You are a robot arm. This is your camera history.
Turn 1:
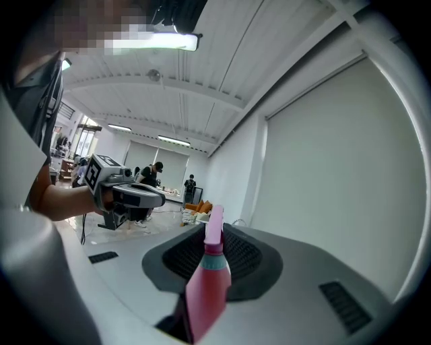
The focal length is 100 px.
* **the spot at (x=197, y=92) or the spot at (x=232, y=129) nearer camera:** the spot at (x=197, y=92)
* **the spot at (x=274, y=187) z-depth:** 1.03 m
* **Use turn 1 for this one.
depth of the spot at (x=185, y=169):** 4.35 m
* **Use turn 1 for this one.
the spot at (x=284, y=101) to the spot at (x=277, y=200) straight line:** 1.21 m
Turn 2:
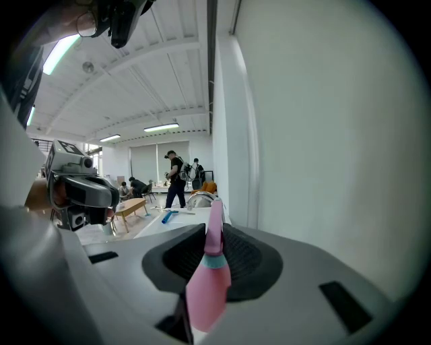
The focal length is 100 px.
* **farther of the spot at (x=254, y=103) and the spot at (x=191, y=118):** the spot at (x=191, y=118)
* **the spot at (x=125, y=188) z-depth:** 2.83 m
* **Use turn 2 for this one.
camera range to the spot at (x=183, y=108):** 2.36 m
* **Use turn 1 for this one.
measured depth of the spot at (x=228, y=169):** 2.06 m
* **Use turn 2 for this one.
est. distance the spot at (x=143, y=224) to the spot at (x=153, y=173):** 2.81 m
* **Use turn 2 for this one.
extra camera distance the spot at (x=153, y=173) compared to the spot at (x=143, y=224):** 2.32 m
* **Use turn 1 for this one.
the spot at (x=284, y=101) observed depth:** 1.00 m
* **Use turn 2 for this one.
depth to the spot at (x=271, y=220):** 0.43 m
